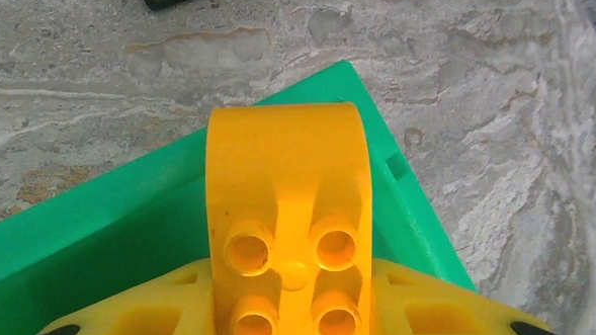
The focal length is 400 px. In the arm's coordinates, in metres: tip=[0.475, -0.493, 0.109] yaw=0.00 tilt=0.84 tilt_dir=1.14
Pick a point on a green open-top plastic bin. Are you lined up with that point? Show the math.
Green open-top plastic bin: at (78, 244)
Spot straight below the gripper: (290, 283)
Gap right in the image: about -0.046 m
Gap up in the image: about 0.008 m
Image right, in the arm's axes = (cos(yaw), sin(yaw)) = (cos(0.00), sin(0.00)) = (1.000, 0.000)
Image up, in the arm's axes = (-sin(yaw), cos(yaw)) = (0.000, 1.000)
Move = gap right * image right + gap up * image up = -0.046 * (1.000, 0.000) + 0.008 * (0.000, 1.000) = (-0.046, 0.008) m
New position = tip + move = (0.475, -0.493) + (-0.046, 0.008) = (0.429, -0.485) m
Length of the move = sqrt((-0.046)^2 + 0.008^2) = 0.047 m
Lined up (within 0.02 m)? 0.047 >= 0.02, so no
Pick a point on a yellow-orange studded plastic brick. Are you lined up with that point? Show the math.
Yellow-orange studded plastic brick: at (287, 194)
Spot straight below the gripper: (290, 283)
Gap right in the image: about -0.010 m
Gap up in the image: about 0.017 m
Image right, in the arm's axes = (cos(yaw), sin(yaw)) = (cos(0.00), sin(0.00)) = (1.000, 0.000)
Image up, in the arm's axes = (-sin(yaw), cos(yaw)) = (0.000, 1.000)
Move = gap right * image right + gap up * image up = -0.010 * (1.000, 0.000) + 0.017 * (0.000, 1.000) = (-0.010, 0.017) m
New position = tip + move = (0.475, -0.493) + (-0.010, 0.017) = (0.465, -0.476) m
Length of the move = sqrt((-0.010)^2 + 0.017^2) = 0.01972 m
Lined up (within 0.02 m)? 0.01972 < 0.02, so yes
